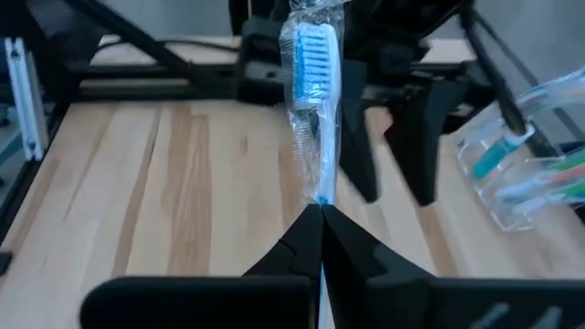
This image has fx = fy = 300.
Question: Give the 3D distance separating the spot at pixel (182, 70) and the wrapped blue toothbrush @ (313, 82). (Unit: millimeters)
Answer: 382 mm

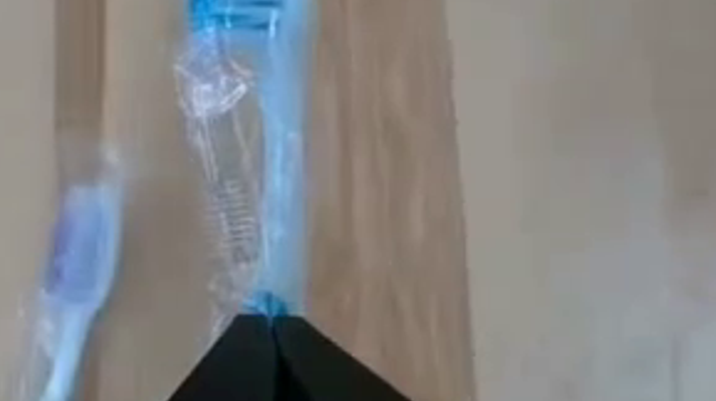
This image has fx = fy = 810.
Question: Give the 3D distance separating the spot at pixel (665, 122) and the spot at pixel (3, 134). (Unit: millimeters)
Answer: 165 mm

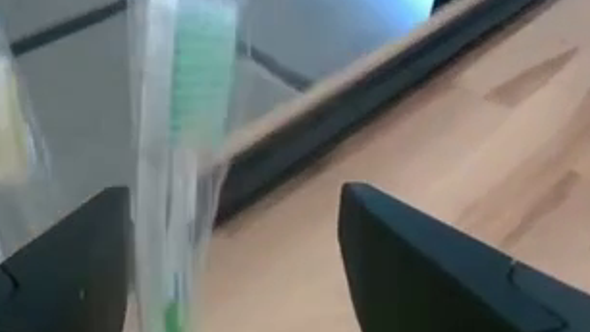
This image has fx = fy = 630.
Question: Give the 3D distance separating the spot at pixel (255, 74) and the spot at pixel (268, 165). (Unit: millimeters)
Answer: 1575 mm

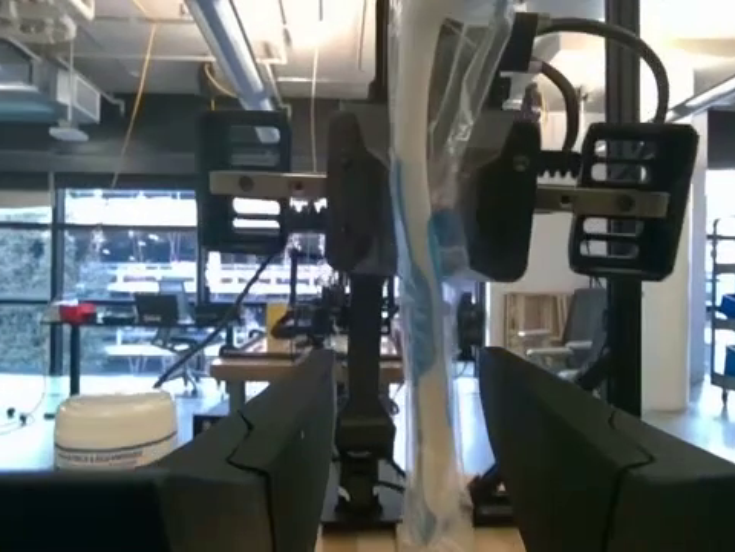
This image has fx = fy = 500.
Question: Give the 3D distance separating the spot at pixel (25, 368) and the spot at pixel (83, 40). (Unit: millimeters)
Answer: 2920 mm

